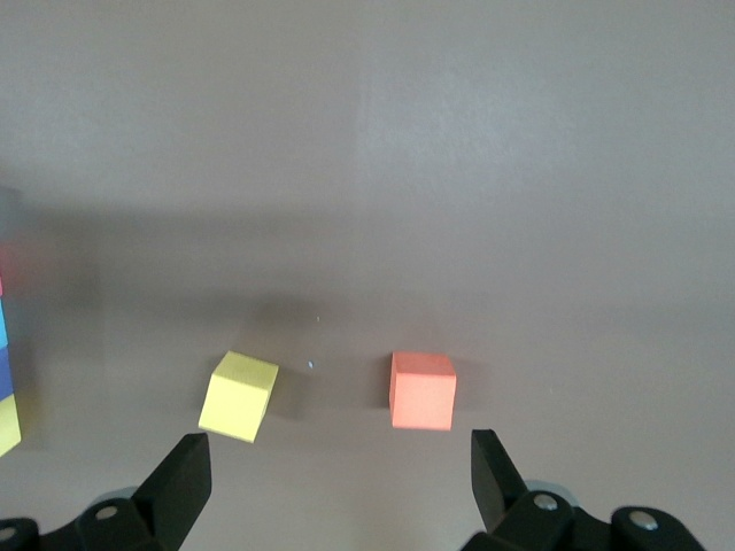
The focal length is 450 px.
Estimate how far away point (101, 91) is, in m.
0.436
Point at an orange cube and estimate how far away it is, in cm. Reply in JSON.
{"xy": [422, 378], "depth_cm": 44.9}
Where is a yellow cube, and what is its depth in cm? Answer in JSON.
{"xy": [241, 383], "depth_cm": 44.9}
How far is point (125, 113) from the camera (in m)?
0.441
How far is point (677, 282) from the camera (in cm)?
48.7
